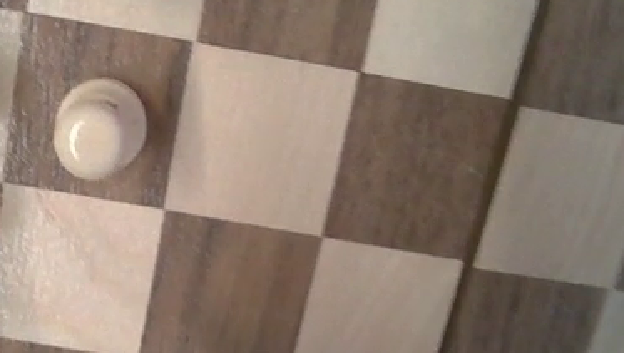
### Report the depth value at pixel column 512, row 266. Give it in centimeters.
14.6 cm.

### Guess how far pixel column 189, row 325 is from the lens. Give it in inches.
5.3 in.

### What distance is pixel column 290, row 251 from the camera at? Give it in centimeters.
13.7 cm.

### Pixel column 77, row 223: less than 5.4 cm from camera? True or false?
False.

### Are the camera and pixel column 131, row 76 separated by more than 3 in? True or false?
True.

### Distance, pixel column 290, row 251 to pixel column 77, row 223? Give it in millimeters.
40 mm.

